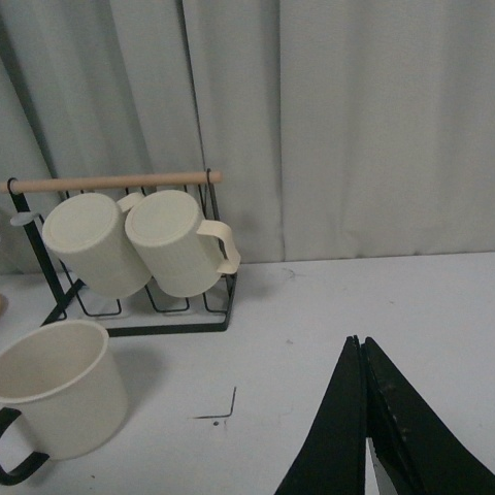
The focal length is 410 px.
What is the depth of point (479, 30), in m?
0.44
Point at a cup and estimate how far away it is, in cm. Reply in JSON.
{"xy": [63, 394], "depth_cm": 30.9}
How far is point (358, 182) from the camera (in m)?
0.54
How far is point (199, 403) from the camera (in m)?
0.41
